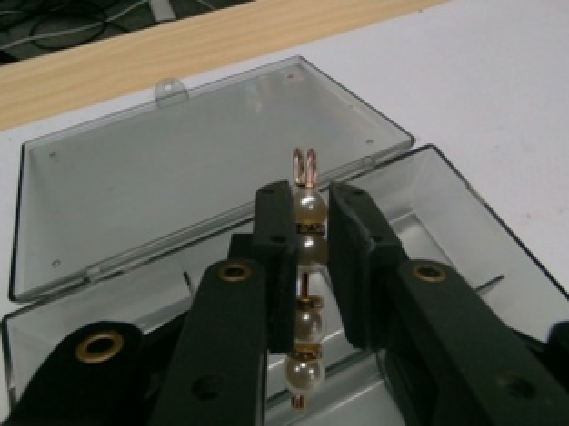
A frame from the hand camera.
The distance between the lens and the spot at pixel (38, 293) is 0.142 m.
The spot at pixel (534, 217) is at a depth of 0.202 m.
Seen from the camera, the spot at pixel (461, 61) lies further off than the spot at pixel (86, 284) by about 0.125 m.
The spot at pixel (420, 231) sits 0.198 m from the camera.
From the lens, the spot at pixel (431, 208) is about 0.188 m away.
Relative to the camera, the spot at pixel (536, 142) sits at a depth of 0.228 m.
